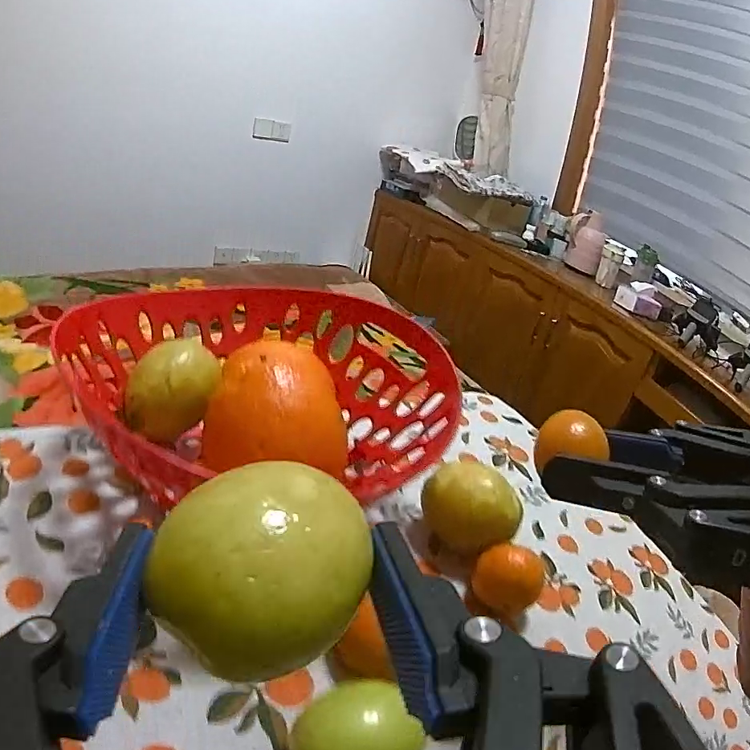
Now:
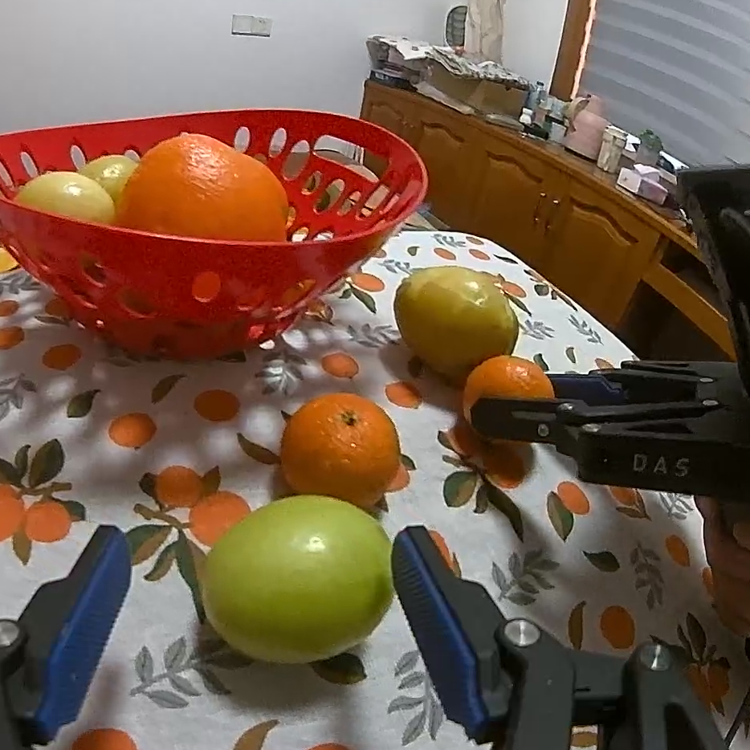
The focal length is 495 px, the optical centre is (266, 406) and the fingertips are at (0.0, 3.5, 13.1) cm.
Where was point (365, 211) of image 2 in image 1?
[404, 407]
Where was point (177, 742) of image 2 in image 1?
out of view
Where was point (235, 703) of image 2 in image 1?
out of view
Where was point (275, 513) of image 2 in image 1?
[340, 693]
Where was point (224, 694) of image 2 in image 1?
out of view
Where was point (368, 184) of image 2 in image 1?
[407, 381]
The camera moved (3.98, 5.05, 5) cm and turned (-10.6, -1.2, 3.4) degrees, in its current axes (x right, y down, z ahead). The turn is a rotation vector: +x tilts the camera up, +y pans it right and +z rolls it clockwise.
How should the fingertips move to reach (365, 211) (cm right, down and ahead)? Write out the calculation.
Match in image 1: (404, 407)
Lens distortion: too large to triangulate
Estimated depth ≈ 31.9 cm
Right of the camera ≈ 6.9 cm
Down from the camera ≈ -13.5 cm
From the fingertips = (right, down, depth) - fingertips = (6.9, -13.5, 31.9) - (0.0, 3.5, 13.1) = (6.9, -17.0, 18.8) cm
Is that point where the fingertips would close? no
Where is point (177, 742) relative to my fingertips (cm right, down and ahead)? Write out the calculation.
Match in image 1: out of view, so can't triangulate
Estimated depth ≈ 12.2 cm
Right of the camera ≈ -2.7 cm
Down from the camera ≈ 10.1 cm
From the fingertips = (right, down, depth) - fingertips = (-2.7, 10.1, 12.2) - (0.0, 3.5, 13.1) = (-2.7, 6.6, -0.9) cm
Is that point where the fingertips would close? no
